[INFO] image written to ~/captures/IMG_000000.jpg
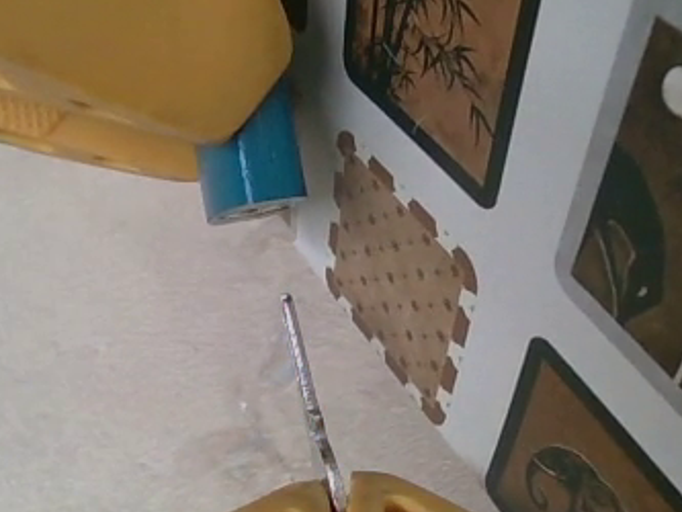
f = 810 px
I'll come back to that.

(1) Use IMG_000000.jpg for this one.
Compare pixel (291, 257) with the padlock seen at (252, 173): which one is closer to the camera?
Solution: The padlock seen at (252, 173)
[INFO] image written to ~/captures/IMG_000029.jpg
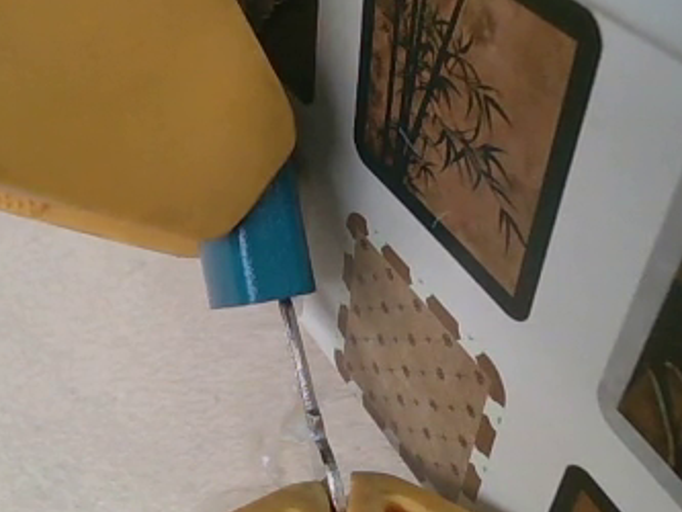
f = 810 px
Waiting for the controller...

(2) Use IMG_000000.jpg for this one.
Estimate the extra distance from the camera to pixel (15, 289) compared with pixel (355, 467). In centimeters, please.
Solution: Approximately 5.0 cm
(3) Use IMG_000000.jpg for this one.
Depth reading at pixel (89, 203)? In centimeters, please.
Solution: Approximately 23.2 cm
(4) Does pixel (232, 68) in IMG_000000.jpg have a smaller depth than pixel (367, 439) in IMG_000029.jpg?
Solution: Yes
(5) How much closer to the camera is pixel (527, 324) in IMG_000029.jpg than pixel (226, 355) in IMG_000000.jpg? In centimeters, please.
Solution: 12.4 cm
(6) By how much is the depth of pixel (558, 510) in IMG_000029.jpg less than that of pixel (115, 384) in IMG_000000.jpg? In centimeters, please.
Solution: 12.1 cm
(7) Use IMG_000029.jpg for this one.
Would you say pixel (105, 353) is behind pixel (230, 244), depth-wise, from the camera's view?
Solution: Yes
